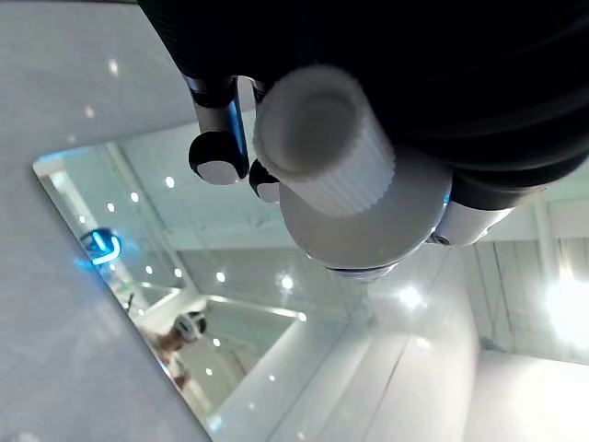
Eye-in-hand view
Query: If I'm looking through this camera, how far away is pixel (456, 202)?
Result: 8.1 cm
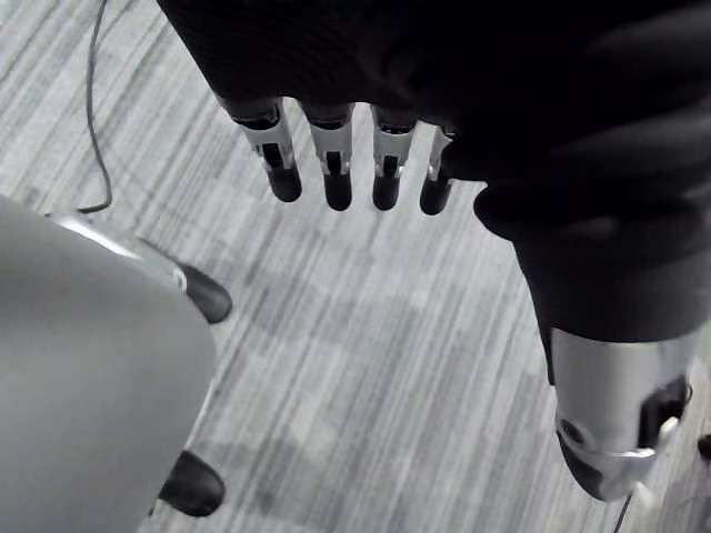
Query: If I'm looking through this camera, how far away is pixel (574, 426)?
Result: 10.2 cm
